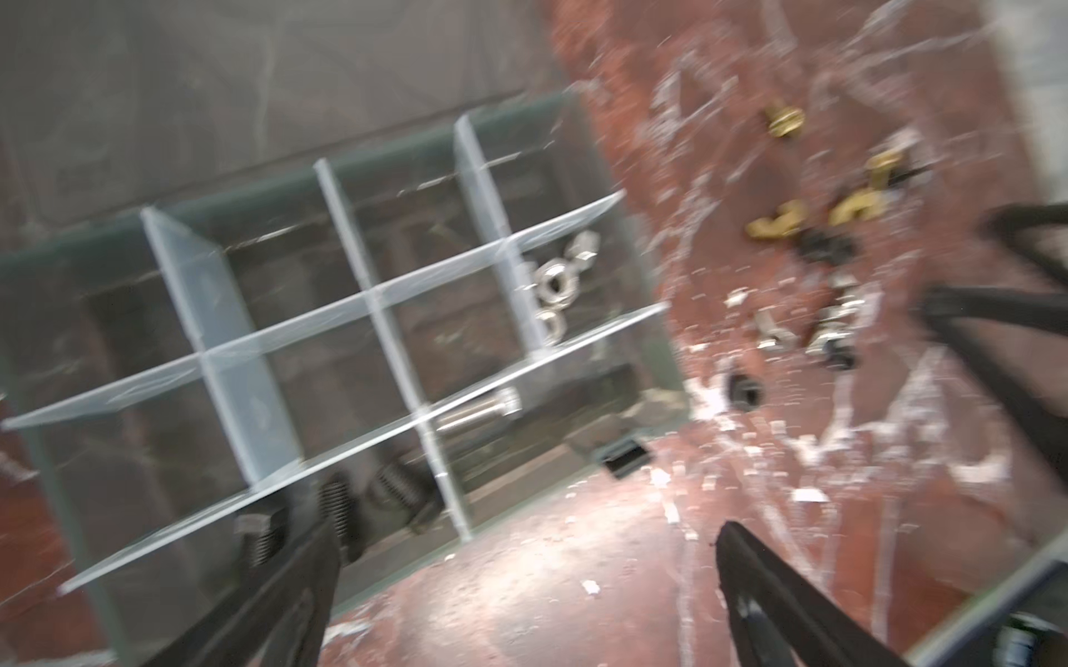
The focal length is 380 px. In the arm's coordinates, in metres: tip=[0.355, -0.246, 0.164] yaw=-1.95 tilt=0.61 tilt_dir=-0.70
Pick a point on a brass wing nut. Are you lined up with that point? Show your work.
Brass wing nut: at (769, 230)
Spot straight below the gripper: (475, 444)
Offset right in the picture ≈ 0.224 m
Offset up in the picture ≈ 0.146 m
Picture right, in the arm's axes = (cos(yaw), sin(yaw)) = (cos(-1.95), sin(-1.95)) = (-0.370, -0.929)
Picture up, in the arm's axes = (-sin(yaw), cos(yaw)) = (0.929, -0.370)
Move = offset right × picture right + offset up × picture up = 0.224 × (-0.370, -0.929) + 0.146 × (0.929, -0.370) = (0.053, -0.262) m
Target = tip + move = (0.355, -0.246) + (0.053, -0.262) = (0.408, -0.508) m
Distance to move = √(0.053² + (-0.262)²) = 0.267 m
Lined up (within 0.02 m)? 0.267 ≥ 0.02, so no
